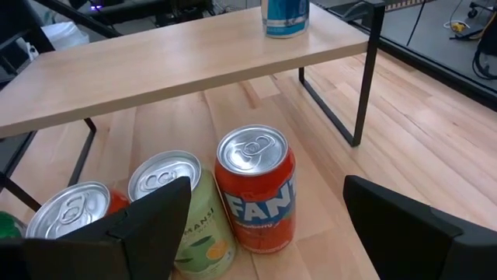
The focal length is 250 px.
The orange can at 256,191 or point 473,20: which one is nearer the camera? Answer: the orange can at 256,191
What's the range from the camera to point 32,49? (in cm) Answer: 56.7 cm
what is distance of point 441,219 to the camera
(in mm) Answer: 65 mm
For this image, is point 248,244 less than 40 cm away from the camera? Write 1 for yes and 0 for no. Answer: 1
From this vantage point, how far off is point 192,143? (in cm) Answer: 39.3 cm
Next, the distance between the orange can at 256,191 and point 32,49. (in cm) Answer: 67.4 cm
